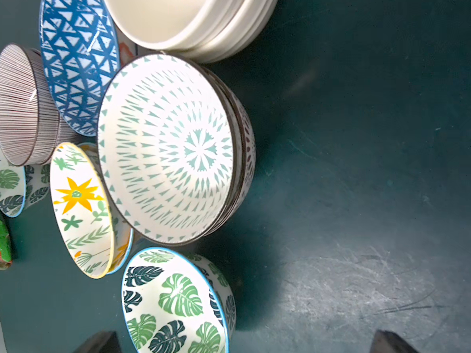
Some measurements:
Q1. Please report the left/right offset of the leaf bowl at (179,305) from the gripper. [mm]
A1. Roughly 57 millimeters left.

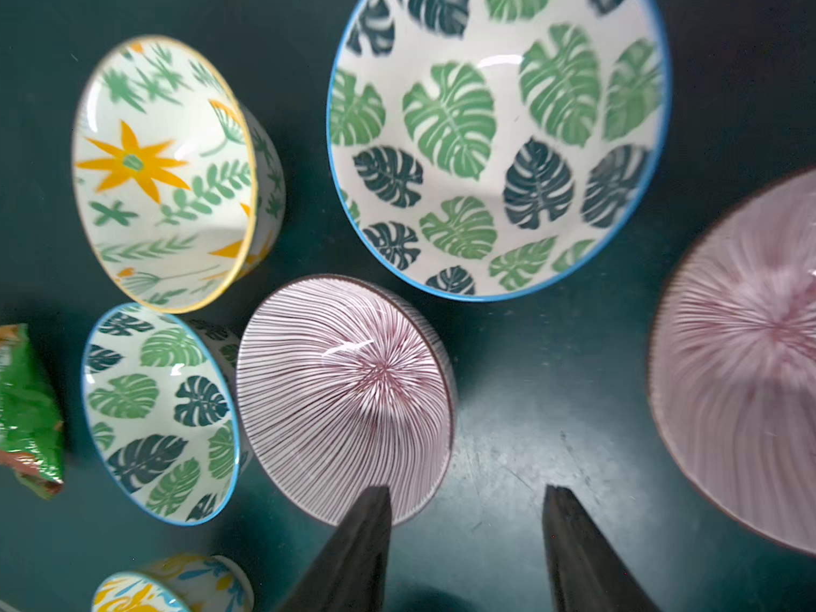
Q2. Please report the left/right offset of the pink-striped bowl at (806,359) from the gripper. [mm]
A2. Roughly 144 millimeters right.

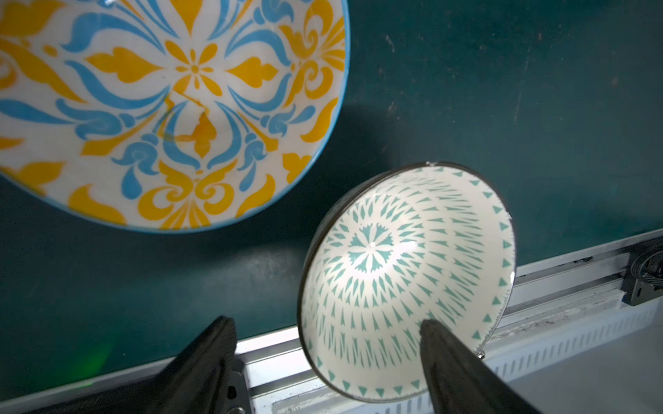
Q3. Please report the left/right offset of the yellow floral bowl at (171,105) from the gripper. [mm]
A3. Roughly 73 millimeters left.

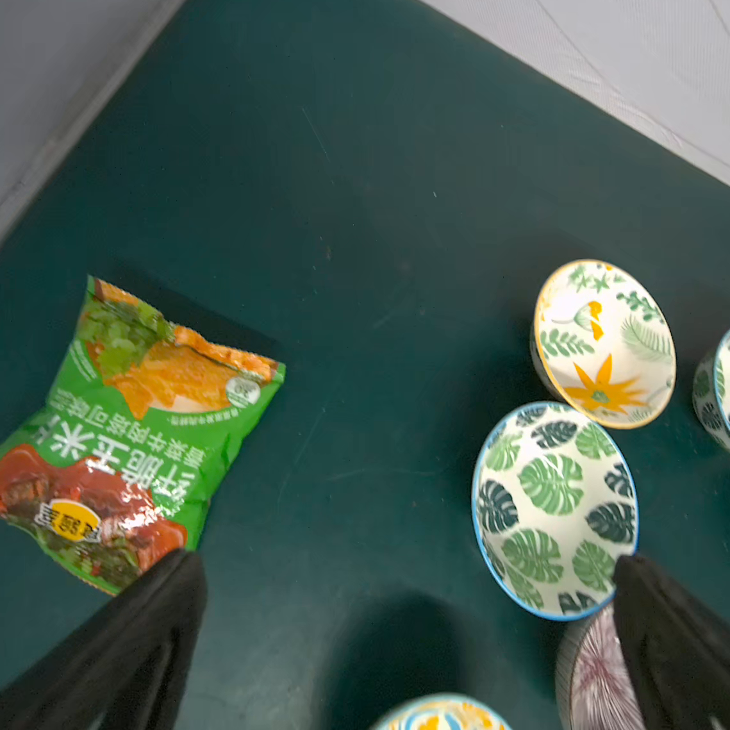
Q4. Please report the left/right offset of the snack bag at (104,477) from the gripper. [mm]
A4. Roughly 162 millimeters left.

